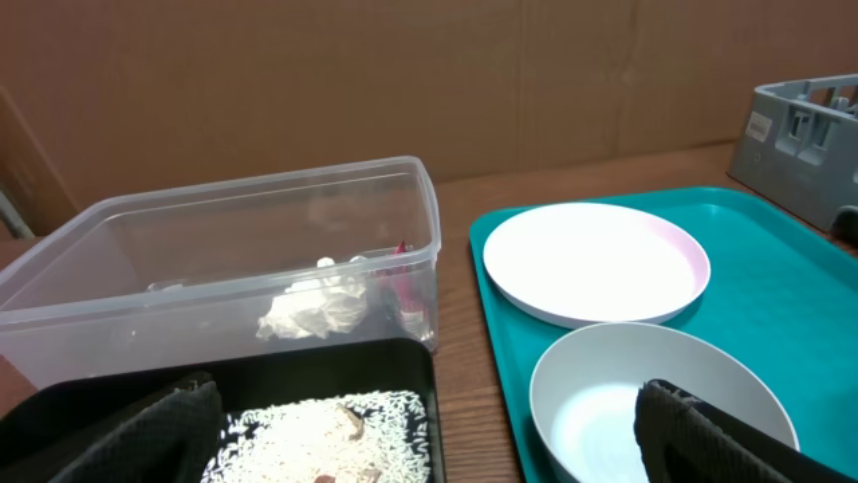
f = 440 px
| left or right the black tray at pixel column 284, row 377 | Left |
| the plate at pixel column 591, row 262 from gripper fingertips | 338 mm |
| fingertip distance (the bowl at pixel column 594, row 369) | 210 mm |
